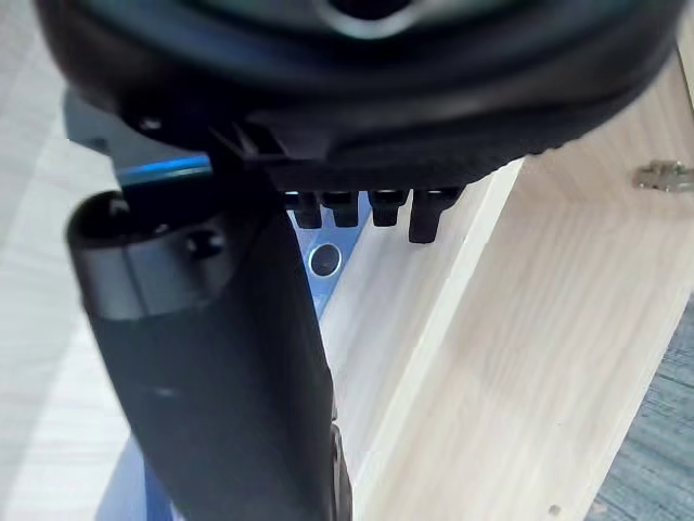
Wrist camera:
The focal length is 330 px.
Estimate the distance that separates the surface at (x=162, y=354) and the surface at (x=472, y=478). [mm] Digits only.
501
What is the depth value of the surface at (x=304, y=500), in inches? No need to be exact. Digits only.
3
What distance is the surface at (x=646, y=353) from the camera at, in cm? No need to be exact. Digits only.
36
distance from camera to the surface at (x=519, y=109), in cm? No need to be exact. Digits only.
5
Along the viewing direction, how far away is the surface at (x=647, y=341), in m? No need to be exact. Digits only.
0.36
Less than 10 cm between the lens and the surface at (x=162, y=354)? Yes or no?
yes
